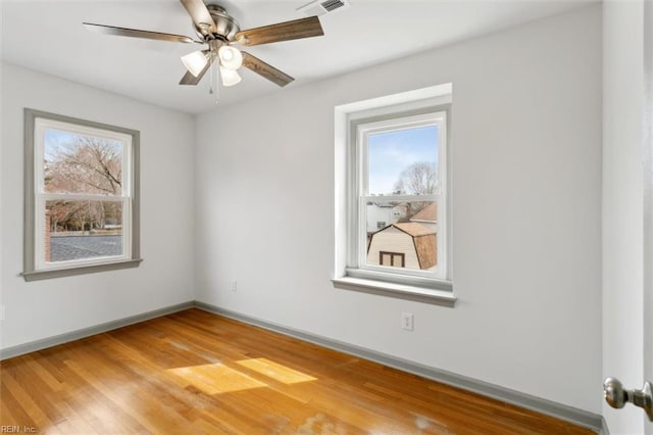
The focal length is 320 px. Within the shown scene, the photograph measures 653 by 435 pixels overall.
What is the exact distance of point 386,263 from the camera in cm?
309

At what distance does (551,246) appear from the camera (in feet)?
6.88

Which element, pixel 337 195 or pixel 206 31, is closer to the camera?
pixel 206 31

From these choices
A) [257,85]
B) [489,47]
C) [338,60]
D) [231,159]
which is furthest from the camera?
[231,159]

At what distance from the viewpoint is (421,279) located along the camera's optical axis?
9.23 feet

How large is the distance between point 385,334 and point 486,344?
80cm

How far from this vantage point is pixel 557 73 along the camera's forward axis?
2.06 m

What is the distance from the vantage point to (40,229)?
3078 millimetres

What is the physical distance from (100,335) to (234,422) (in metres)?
2.27

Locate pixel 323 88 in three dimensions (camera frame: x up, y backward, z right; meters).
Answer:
(1.26, -3.15, -0.02)

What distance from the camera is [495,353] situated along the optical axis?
229cm

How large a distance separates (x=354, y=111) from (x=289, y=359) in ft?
7.87

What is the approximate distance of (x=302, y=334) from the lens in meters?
3.30

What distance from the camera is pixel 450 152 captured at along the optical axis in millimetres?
2719

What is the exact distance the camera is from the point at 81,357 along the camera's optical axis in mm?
2871

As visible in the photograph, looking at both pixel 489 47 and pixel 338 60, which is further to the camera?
pixel 338 60

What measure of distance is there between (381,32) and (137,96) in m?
2.85

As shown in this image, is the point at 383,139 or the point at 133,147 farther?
the point at 133,147

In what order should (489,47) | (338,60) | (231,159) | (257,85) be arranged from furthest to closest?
1. (231,159)
2. (257,85)
3. (338,60)
4. (489,47)

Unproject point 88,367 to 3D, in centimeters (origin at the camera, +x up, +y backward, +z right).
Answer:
(-125, -270, -199)

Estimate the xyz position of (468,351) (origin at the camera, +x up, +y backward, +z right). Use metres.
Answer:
(-0.99, -2.40, 1.05)

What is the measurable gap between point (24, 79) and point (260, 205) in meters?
2.39

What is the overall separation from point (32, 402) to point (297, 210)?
8.01ft
